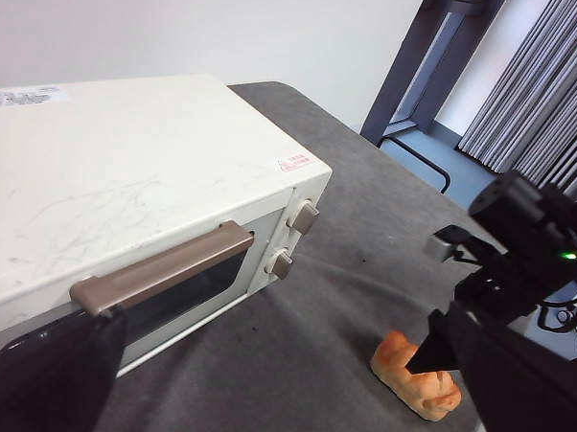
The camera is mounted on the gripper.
* **real distance the bread near (413, 378) to point (190, 77):** 43.0 cm
* **real distance point (156, 56) to point (531, 380):** 88.5 cm
* **real distance point (253, 200) to point (331, 277):** 31.0 cm
* **real distance point (235, 230) to point (22, 278):** 15.0 cm
* **depth of point (190, 77):** 50.7 cm
* **more distant of point (156, 56) / the bread near (413, 378):** point (156, 56)
* **point (253, 200) observed depth:** 36.4 cm
* **point (331, 277) camera range:** 64.1 cm
